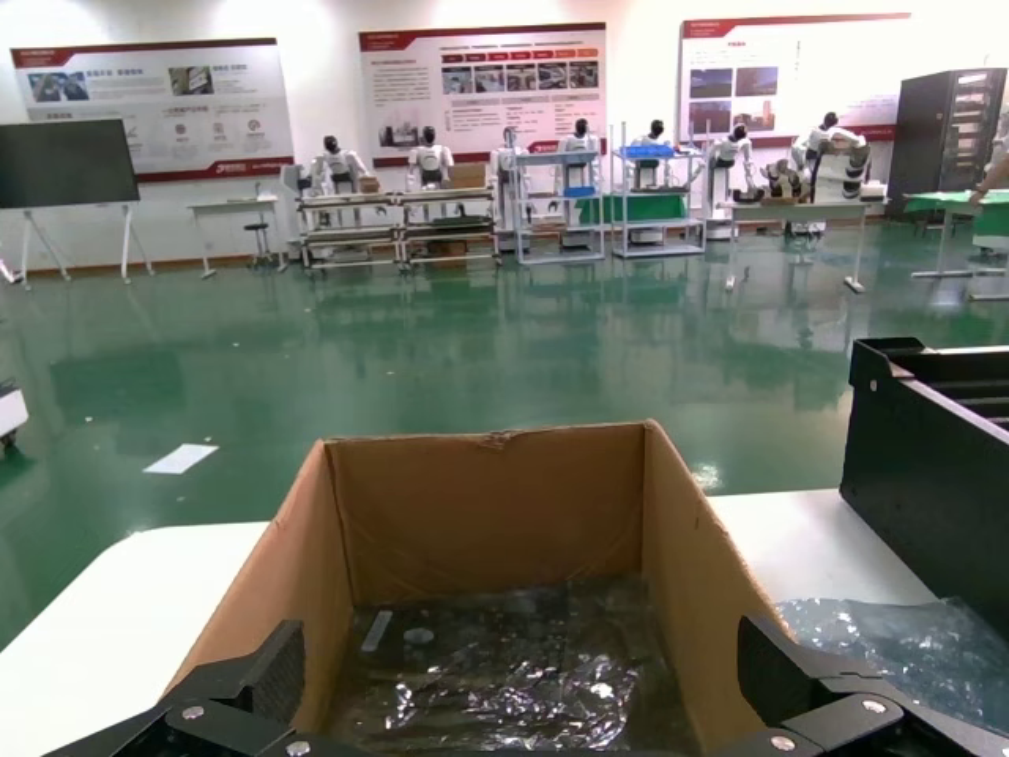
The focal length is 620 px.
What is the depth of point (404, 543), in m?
0.475
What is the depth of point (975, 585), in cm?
43.8
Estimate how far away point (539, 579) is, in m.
0.484
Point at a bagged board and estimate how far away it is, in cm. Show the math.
Position in the image: (521, 671)
Edge pixels: (344, 668), (664, 662)
Span in the image = √((664 - 344)² + (668 - 662)²) = 320 px
Actual span ≈ 21.7 cm
Depth = focal length · actual span / span in the image = 620 · 21.7 / 320 = 42.0 cm
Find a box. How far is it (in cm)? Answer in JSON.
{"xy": [491, 511], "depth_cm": 46.5}
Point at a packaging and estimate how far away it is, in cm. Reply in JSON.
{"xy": [915, 647], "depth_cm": 42.9}
